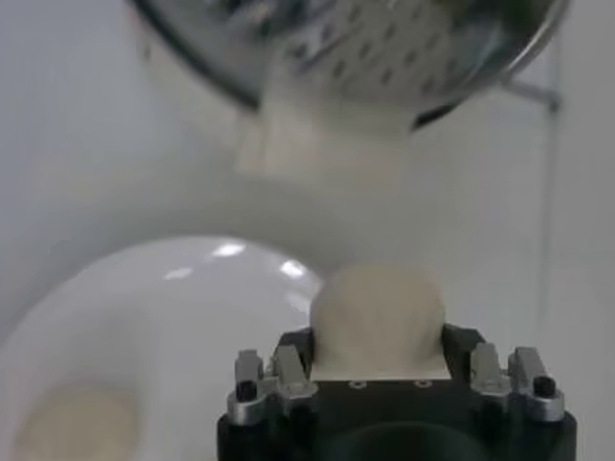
What depth would a depth sensor at the camera report for point [460, 361], in inches?
=> 7.5 inches.
How much more remote from the camera is point [569, 310] than point [276, 323], in inches?
=> 3.5 inches.
Point [35, 356] to point [569, 310], how far, in inches?
=> 21.0 inches.
Please determine how far apart point [277, 70] and point [276, 323] are. (Unit: inches)
=> 9.8 inches.
